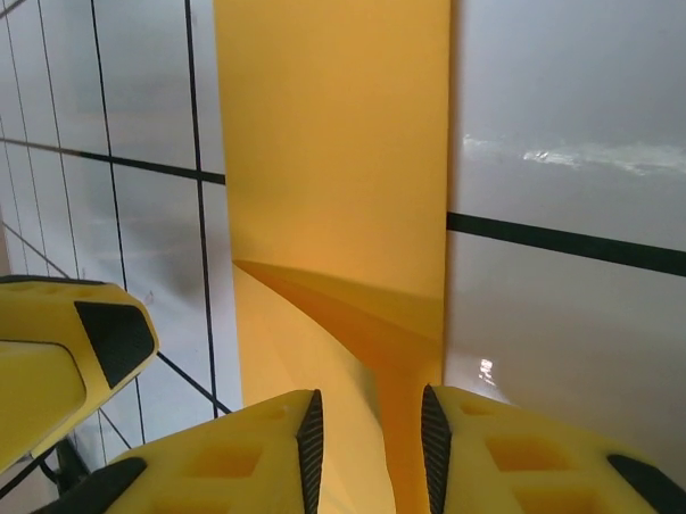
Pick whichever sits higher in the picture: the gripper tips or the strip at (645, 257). the strip at (645, 257)
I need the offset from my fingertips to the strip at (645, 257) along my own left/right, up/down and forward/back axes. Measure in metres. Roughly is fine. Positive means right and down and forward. (0.04, -0.04, 0.00)
